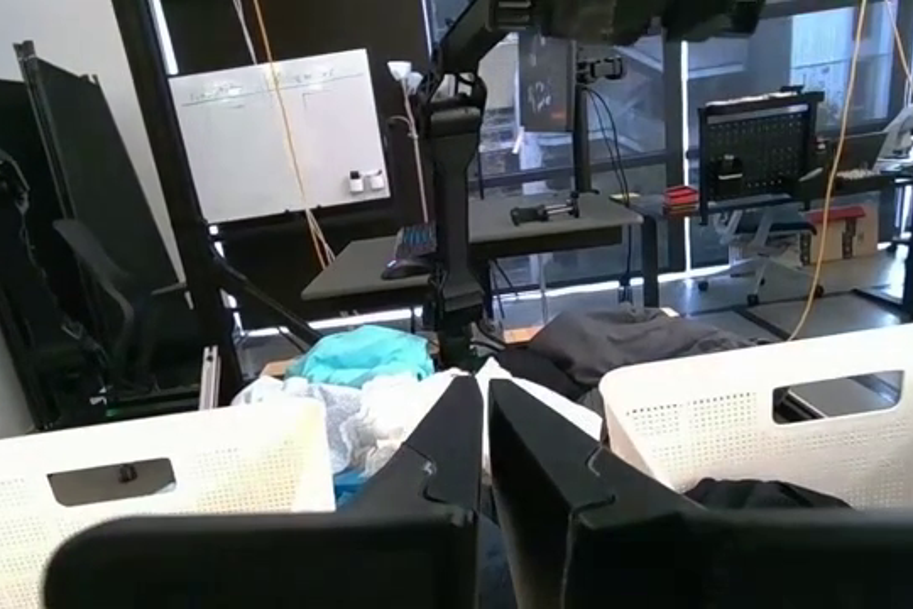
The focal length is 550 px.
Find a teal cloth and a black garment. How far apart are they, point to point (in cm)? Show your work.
Teal cloth: pixel (372, 352), depth ≈ 79.2 cm
Black garment: pixel (719, 493), depth ≈ 34.3 cm
Difference across the image ≈ 27.6 cm
Depth difference = 79.2 - 34.3 = 44.9 cm
Straight-line distance = √(difference across the image² + depth difference²) = √(27.6² + 44.9²) = 52.7 cm
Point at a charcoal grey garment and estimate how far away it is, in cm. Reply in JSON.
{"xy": [594, 340], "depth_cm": 73.6}
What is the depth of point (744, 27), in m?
0.36
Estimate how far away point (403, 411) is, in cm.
59.8
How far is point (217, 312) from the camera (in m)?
0.81
